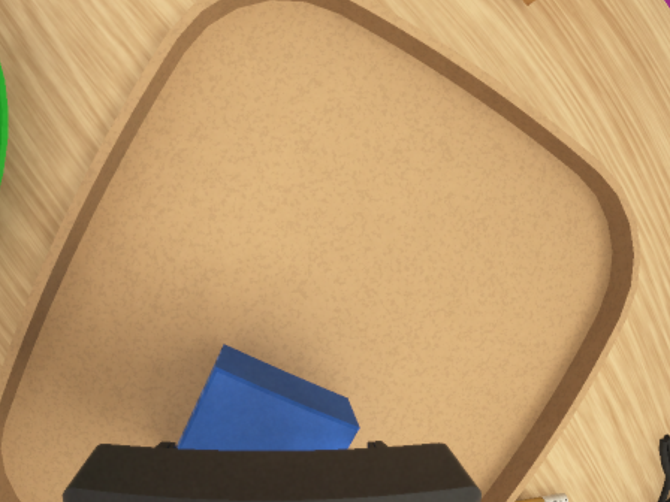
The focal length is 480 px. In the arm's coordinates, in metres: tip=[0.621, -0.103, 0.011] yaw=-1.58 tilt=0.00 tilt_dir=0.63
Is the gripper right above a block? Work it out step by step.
Block: pixel (265, 410)
Spot straight below the gripper: (271, 440)
Error right in the picture ≈ -0.002 m
Error up in the picture ≈ 0.012 m
Picture right, in the arm's axes = (cos(yaw), sin(yaw)) = (cos(-1.58), sin(-1.58)) = (-0.009, -1.000)
Picture up, in the arm's axes = (-sin(yaw), cos(yaw)) = (1.000, -0.009)
Move = error right × picture right + error up × picture up = -0.002 × (-0.009, -1.000) + 0.012 × (1.000, -0.009) = (0.012, 0.002) m
Goal = tip + move = (0.621, -0.103) + (0.012, 0.002) = (0.633, -0.101) m
Distance to move = √(0.012² + 0.002²) = 0.012 m
Lined up (within 0.02 m)? 0.012 < 0.02, so yes
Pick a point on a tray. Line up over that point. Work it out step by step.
Tray: pixel (316, 253)
Spot straight below the gripper: (271, 440)
Error right in the picture ≈ 0.018 m
Error up in the picture ≈ 0.064 m
Picture right, in the arm's axes = (cos(yaw), sin(yaw)) = (cos(-1.58), sin(-1.58)) = (-0.009, -1.000)
Picture up, in the arm's axes = (-sin(yaw), cos(yaw)) = (1.000, -0.009)
Move = error right × picture right + error up × picture up = 0.018 × (-0.009, -1.000) + 0.064 × (1.000, -0.009) = (0.064, -0.019) m
Goal = tip + move = (0.621, -0.103) + (0.064, -0.019) = (0.685, -0.122) m
Distance to move = √(0.064² + (-0.019)²) = 0.067 m
Lined up before moving (within 0.02 m)? 0.067 ≥ 0.02, so no
